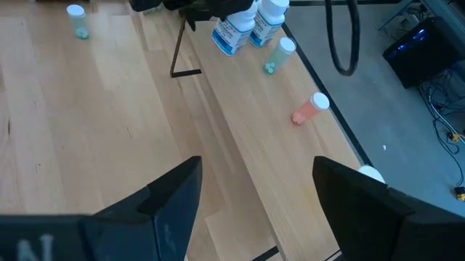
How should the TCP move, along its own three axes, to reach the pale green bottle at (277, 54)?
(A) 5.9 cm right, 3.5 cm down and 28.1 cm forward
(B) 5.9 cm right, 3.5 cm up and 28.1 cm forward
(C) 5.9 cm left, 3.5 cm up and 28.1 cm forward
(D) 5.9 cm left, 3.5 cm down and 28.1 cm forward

B

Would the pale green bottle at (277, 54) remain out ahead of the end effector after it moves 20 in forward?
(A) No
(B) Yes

A

